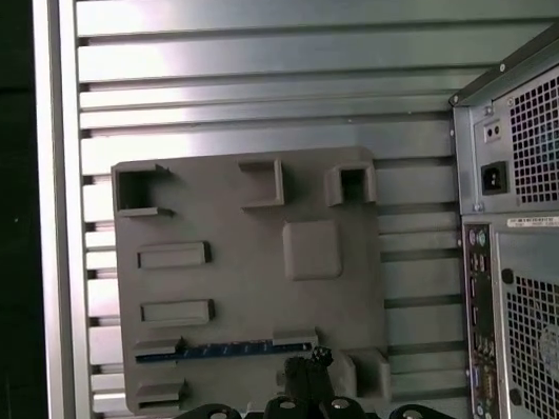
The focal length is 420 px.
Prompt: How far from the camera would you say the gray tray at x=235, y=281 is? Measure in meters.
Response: 0.342 meters

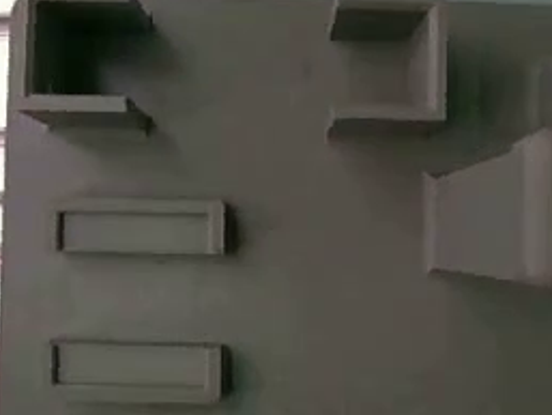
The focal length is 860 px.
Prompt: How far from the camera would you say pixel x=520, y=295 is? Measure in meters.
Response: 0.285 meters

